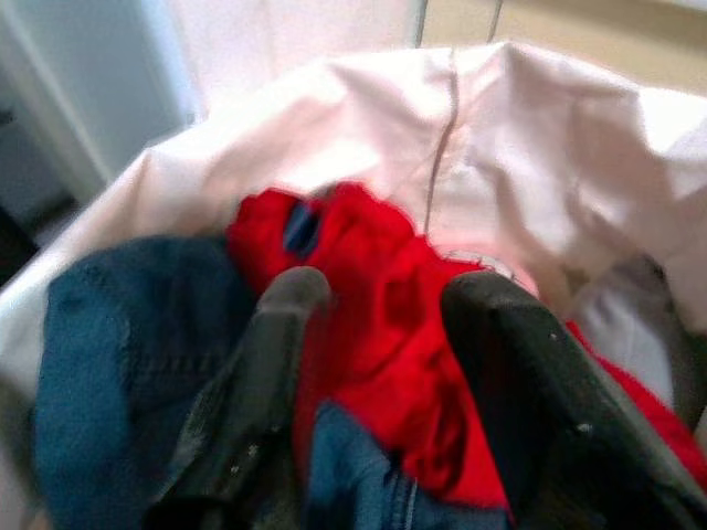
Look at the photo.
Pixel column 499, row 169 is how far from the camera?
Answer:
278 millimeters
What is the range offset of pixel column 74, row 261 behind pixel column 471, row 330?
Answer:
103 millimeters
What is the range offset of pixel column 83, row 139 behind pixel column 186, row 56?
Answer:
56 millimeters
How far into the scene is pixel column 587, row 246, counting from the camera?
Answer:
279 millimeters
